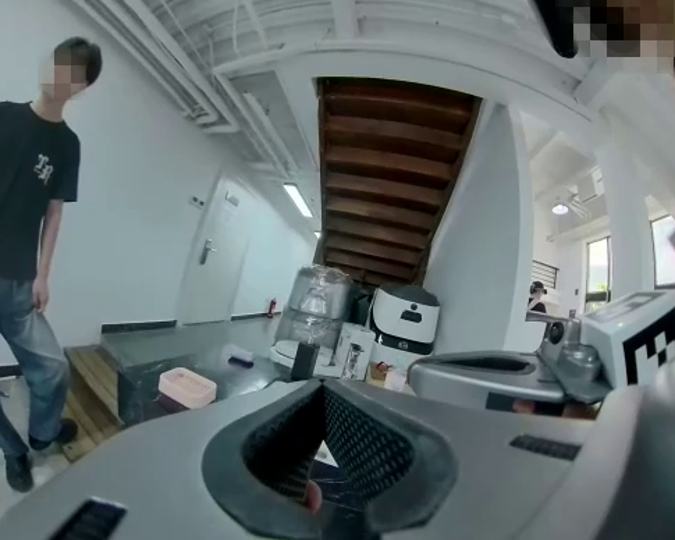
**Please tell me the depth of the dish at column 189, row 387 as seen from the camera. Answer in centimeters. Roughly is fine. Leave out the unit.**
37

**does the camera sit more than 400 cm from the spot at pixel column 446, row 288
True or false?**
False.

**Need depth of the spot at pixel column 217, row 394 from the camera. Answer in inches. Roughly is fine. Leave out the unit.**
17

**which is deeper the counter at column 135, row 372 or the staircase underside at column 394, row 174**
staircase underside

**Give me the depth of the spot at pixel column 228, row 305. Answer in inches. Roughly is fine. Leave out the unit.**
118

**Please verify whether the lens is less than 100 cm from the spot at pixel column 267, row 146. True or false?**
False.

